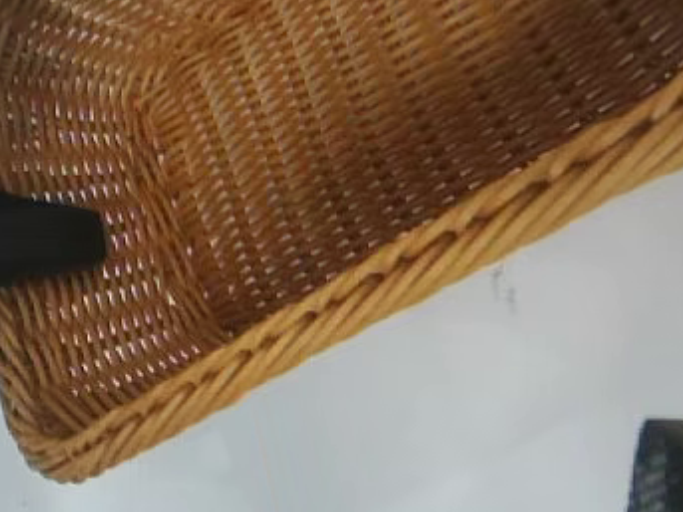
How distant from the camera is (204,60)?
450 millimetres

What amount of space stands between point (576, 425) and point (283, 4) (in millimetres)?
209

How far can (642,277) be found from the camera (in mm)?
324

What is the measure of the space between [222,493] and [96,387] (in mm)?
106

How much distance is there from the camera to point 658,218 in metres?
0.321

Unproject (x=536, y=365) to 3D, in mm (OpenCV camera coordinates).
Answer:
(64, 36, 347)

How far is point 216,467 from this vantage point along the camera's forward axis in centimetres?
45.6

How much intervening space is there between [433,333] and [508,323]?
3.2 cm

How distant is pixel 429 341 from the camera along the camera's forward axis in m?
0.378

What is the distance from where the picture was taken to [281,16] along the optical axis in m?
0.428

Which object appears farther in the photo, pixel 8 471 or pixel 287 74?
pixel 8 471

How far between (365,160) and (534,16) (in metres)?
0.083

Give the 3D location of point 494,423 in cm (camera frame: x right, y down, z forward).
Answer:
(5.2, 5.7, 35.7)

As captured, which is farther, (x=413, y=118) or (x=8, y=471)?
(x=8, y=471)

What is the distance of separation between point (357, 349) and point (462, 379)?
50mm

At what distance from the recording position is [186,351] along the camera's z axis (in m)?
0.402

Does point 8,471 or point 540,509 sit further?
point 8,471

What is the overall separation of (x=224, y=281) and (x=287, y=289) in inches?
1.31

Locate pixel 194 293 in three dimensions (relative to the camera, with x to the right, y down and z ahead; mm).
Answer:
(-62, 16, 423)

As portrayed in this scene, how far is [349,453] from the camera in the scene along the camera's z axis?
0.401 meters

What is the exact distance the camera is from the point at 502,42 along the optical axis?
356mm
